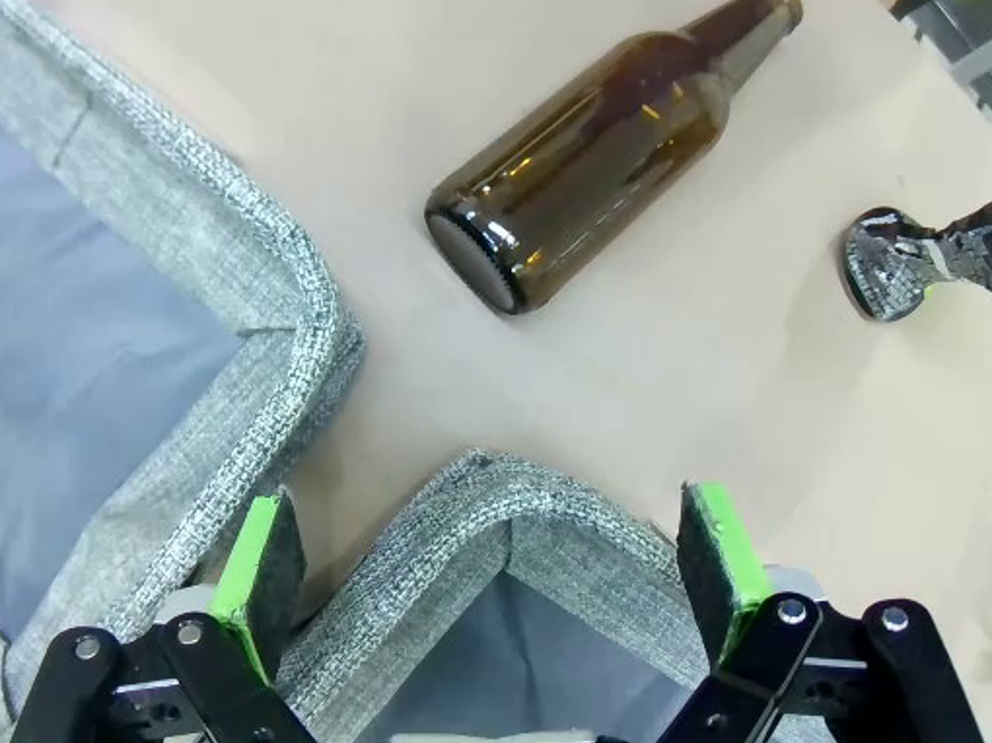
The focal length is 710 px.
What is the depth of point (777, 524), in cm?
27.5
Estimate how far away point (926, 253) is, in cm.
25.5
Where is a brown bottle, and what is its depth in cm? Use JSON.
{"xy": [551, 193], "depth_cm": 22.5}
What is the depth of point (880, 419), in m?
0.290
